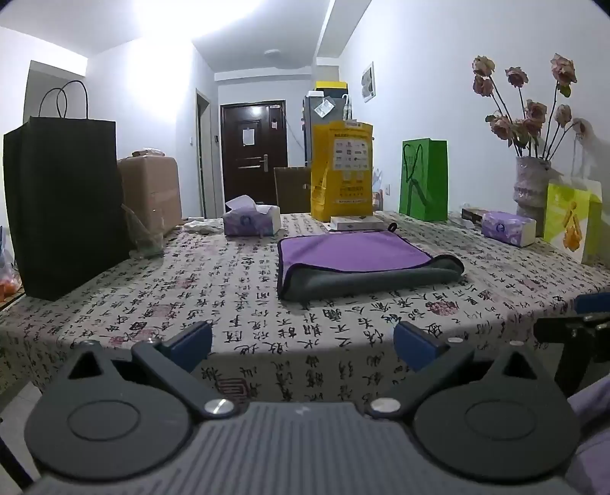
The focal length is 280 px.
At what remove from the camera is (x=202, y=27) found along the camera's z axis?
244.9 centimetres

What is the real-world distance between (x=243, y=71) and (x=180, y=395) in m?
5.179

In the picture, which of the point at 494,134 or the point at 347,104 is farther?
the point at 347,104

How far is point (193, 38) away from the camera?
2.667m

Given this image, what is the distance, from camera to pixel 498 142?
2.896ft

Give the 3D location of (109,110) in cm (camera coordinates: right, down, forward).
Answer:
(-227.0, -168.6, 243.4)

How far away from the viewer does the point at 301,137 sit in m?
4.593

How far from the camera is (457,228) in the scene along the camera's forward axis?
748 mm

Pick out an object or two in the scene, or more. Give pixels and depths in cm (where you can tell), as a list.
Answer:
- black paper bag (65, 202): 37.1 cm
- patterned tablecloth (229, 289): 41.1 cm
- yellow bag (341, 171): 79.7 cm
- light green bag (572, 221)
- purple towel (355, 251): 55.0 cm

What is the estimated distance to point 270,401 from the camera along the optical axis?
0.280 metres

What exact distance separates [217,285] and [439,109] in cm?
149.4

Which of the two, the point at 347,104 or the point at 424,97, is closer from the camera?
the point at 424,97

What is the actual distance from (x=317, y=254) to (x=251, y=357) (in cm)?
30.3

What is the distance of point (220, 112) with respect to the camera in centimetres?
449.0

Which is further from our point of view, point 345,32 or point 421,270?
point 345,32

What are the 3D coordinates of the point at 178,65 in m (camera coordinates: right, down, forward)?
(-1.402, -2.128, 2.450)

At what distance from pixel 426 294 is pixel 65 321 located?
0.521 metres

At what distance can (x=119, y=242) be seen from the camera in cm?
53.9
